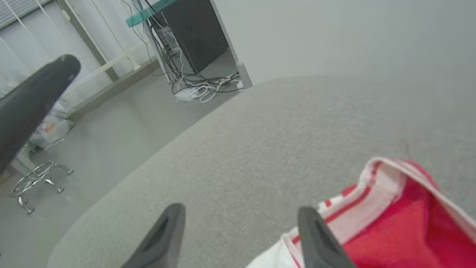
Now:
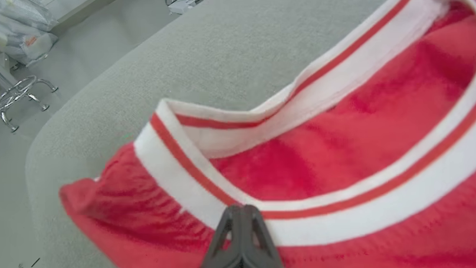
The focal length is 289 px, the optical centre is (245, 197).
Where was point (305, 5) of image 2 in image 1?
[288, 139]
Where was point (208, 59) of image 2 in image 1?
[209, 192]
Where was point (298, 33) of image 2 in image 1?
[282, 170]
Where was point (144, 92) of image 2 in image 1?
hidden
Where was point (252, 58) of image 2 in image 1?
[245, 194]
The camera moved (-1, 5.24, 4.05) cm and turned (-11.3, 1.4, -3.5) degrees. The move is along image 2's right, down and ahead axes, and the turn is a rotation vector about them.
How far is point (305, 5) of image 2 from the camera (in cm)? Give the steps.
Same point in image 1: (288, 139)
Lens distortion: small
With the camera's turn undone = (288, 139) rotated by (11.3, -1.4, 3.5) degrees = (289, 80)
Shift in y = 80 − 5 = 75 px
Pixels from centre = 80 − 197 = -117 px
Depth = (focal length × move down − pixels from centre × move ahead) / shift = (289 × 5.24 − (-117) × 4.05) / 75 = (1514.36 − (-473.85)) / 75 = 1988.21 / 75 = 26.5 cm
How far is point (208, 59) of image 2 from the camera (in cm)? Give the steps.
Same point in image 1: (209, 192)
Lens distortion: small
With the camera's turn undone = (209, 192) rotated by (11.3, -1.4, 3.5) degrees = (203, 131)
Shift in y = 131 − 59 = 72 px
Pixels from centre = 131 − 197 = -66 px
Depth = (focal length × move down − pixels from centre × move ahead) / shift = (289 × 5.24 − (-66) × 4.05) / 72 = (1514.36 − (-267.3)) / 72 = 1781.66 / 72 = 24.7 cm
